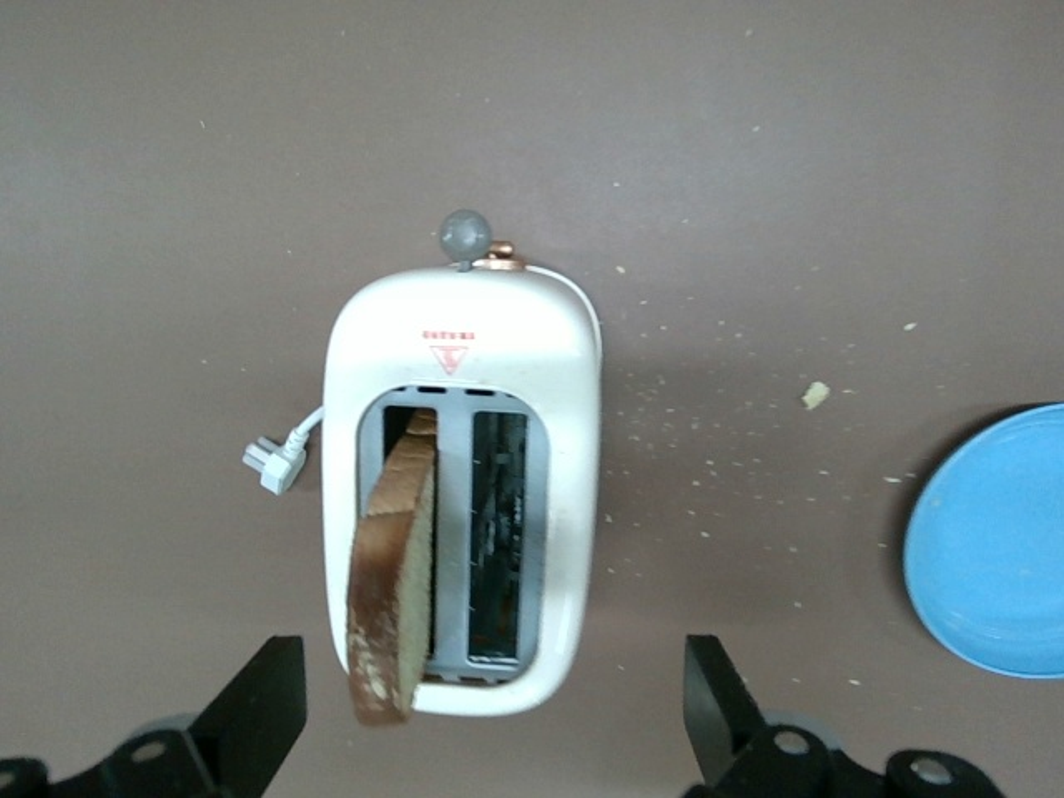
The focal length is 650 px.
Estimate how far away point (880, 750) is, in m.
0.492
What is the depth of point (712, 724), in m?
0.124
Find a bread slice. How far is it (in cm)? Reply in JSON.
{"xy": [389, 586], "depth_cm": 23.5}
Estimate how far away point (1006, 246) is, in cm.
41.2
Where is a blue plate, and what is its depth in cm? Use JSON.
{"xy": [985, 544], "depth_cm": 44.7}
